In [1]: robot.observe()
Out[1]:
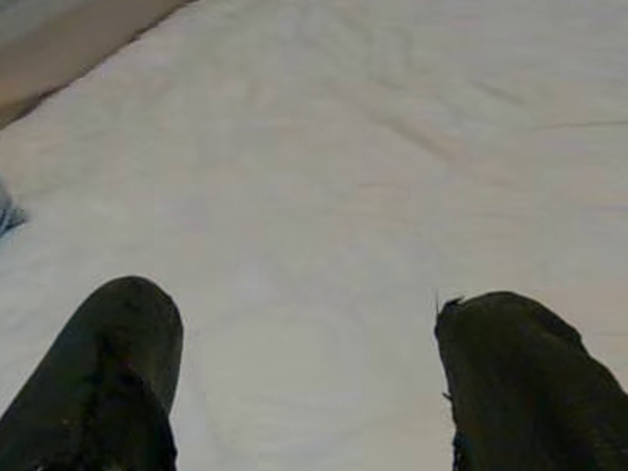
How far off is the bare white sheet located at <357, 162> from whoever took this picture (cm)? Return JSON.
{"estimate_cm": 57.5}
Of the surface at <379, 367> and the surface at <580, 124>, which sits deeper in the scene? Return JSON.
{"estimate": "surface at <580, 124>"}
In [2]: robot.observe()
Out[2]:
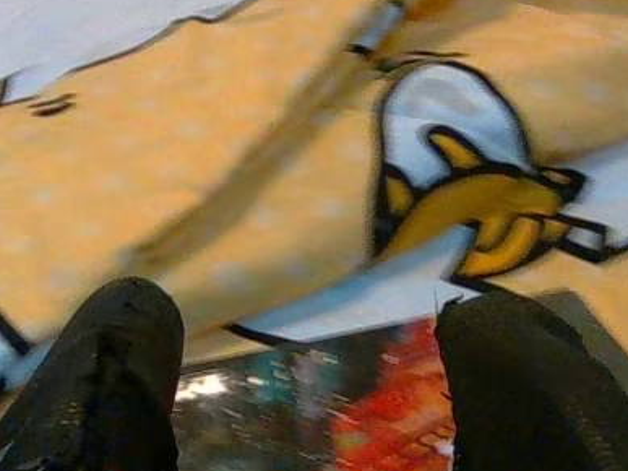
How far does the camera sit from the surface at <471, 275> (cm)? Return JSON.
{"estimate_cm": 28.0}
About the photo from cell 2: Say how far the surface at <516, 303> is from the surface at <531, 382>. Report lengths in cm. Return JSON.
{"estimate_cm": 2.0}
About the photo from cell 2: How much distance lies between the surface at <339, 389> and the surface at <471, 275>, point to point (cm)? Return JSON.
{"estimate_cm": 8.0}
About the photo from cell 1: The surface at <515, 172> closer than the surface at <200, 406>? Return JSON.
{"estimate": false}
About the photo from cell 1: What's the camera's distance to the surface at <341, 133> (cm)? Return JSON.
{"estimate_cm": 62.3}
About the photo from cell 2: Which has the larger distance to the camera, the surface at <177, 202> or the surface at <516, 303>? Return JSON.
{"estimate": "surface at <177, 202>"}
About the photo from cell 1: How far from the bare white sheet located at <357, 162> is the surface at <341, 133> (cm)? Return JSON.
{"estimate_cm": 5.9}
